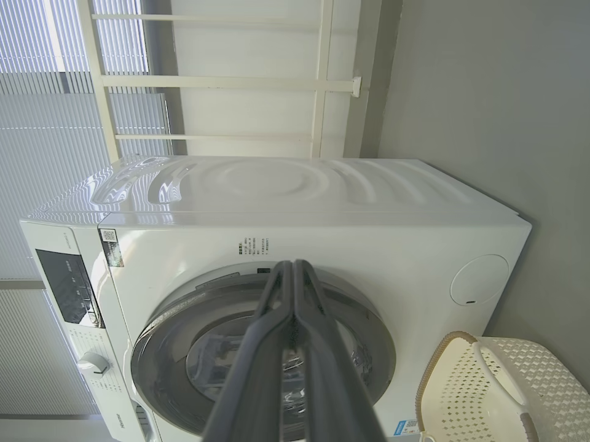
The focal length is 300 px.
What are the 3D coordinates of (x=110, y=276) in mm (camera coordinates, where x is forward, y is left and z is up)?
(396, 251, -75)

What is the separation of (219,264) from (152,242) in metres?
0.09

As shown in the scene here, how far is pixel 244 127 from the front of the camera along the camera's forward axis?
1.06 metres

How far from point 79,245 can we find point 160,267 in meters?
0.10

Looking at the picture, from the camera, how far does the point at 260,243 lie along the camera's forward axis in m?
0.40

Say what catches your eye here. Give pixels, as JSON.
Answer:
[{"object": "white railing", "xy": [235, 80]}]

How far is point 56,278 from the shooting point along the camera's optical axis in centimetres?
39.4

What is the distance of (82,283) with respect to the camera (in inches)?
15.60

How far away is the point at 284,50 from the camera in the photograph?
0.95m

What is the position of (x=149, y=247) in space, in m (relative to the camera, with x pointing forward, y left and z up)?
(0.387, 0.192, -0.035)

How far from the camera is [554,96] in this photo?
432 mm

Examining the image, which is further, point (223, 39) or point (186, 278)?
point (223, 39)

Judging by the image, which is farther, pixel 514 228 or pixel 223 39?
pixel 223 39

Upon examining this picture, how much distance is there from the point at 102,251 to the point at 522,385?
1.759 feet

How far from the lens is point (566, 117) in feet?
1.36

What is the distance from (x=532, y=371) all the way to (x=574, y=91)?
370mm

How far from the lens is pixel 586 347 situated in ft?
1.24
